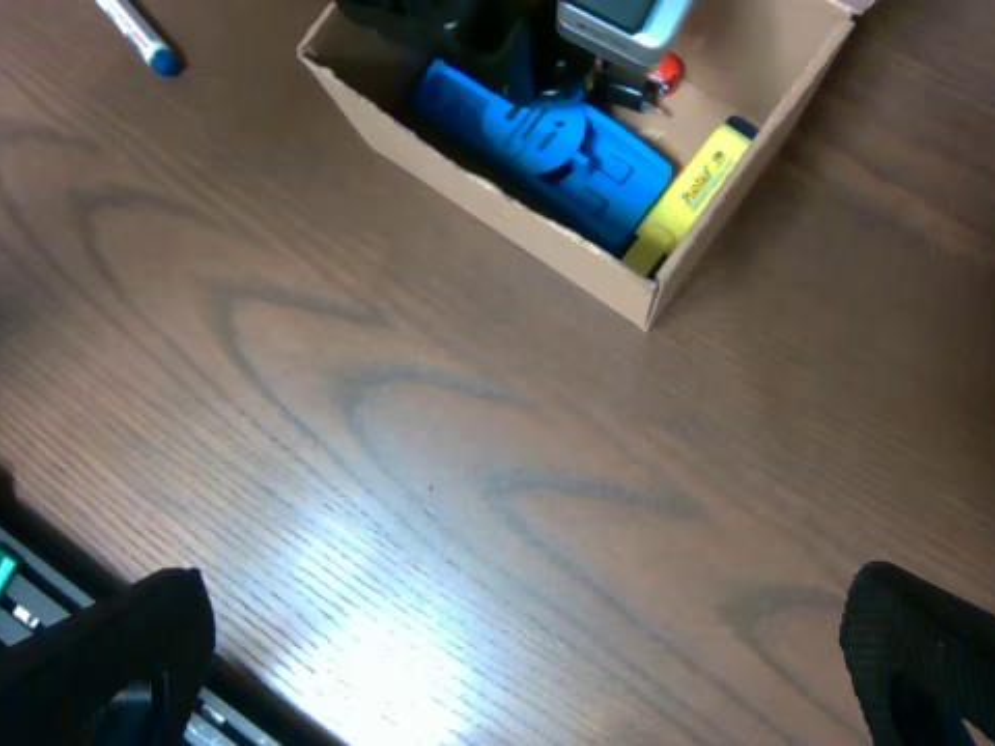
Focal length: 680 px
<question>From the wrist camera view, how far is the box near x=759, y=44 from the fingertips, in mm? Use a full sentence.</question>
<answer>The straight-line distance between the gripper tips and the box near x=759, y=44 is 308 mm.</answer>
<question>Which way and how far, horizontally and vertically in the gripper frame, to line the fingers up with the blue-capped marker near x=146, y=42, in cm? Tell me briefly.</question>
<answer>Go 22.8 cm left and 8.4 cm up.</answer>
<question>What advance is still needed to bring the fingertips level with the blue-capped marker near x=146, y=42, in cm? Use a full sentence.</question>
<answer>The approach-axis offset between the TCP and the blue-capped marker near x=146, y=42 is 37.2 cm.</answer>
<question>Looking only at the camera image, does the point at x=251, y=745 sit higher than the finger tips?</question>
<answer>No.</answer>
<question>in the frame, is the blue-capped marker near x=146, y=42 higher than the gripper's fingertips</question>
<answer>Yes.</answer>
